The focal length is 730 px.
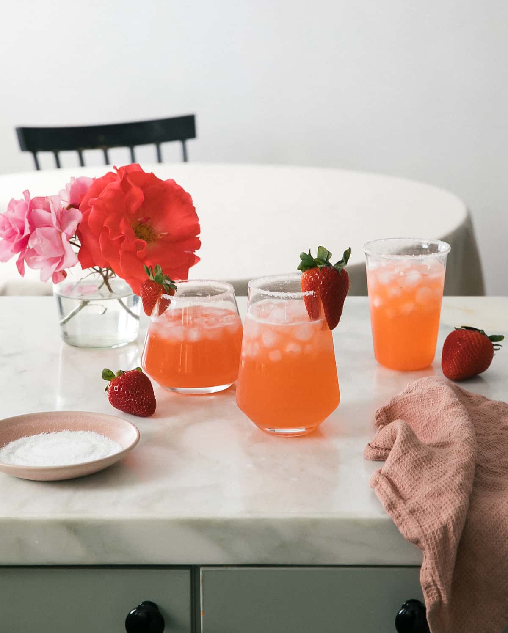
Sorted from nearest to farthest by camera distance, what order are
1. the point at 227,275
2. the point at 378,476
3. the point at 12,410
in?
1. the point at 378,476
2. the point at 12,410
3. the point at 227,275

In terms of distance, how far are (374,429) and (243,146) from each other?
9.39 feet

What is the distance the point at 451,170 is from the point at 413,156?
0.19 metres

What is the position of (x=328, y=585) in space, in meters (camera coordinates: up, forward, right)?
(-0.24, 0.64, 0.07)

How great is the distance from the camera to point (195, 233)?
89cm

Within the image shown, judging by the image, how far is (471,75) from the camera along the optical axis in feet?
10.8

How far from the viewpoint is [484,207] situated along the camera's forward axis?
11.5 feet

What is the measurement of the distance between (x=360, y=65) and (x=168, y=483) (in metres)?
3.00

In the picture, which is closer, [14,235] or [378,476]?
[378,476]

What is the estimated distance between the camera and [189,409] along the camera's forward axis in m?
0.82

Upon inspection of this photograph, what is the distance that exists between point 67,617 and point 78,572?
5cm

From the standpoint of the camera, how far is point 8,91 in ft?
11.2

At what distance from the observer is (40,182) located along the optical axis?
81.7 inches

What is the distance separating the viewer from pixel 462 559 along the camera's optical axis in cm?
59

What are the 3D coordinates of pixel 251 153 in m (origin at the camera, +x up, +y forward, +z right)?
(0.78, 3.48, -0.01)

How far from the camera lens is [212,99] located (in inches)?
133

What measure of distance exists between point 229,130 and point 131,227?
8.91ft

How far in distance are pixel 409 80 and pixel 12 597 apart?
10.2 ft

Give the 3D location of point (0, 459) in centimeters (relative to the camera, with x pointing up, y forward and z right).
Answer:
(-13, 67, -23)

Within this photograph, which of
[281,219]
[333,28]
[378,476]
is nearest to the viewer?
[378,476]

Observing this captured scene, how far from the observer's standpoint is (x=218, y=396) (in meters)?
0.85

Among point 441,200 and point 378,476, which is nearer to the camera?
point 378,476

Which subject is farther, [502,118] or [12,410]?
[502,118]
